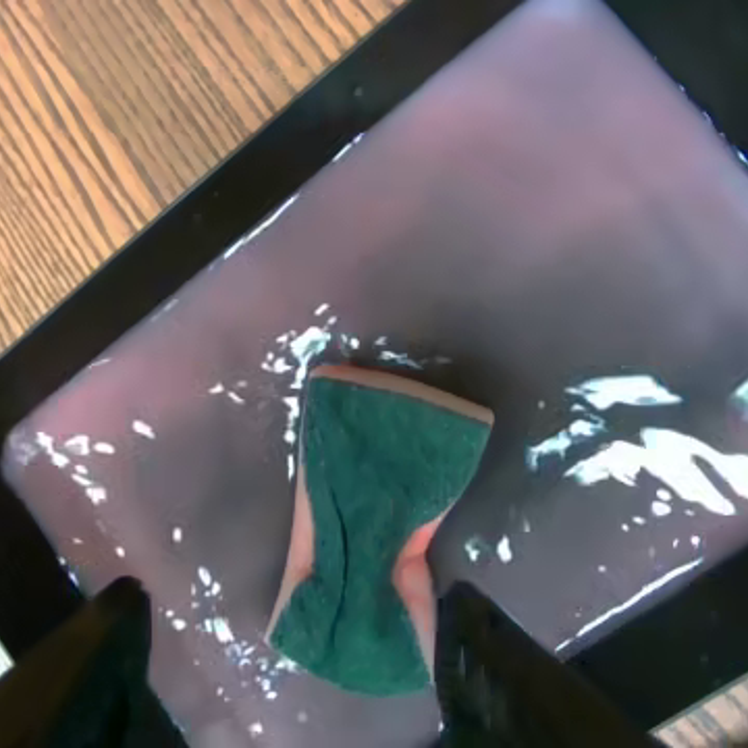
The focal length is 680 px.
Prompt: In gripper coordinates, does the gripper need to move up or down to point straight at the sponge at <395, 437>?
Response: down

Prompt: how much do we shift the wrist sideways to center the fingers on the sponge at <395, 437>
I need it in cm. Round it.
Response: right by 3

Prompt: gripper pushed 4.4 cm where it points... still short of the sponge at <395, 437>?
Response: yep

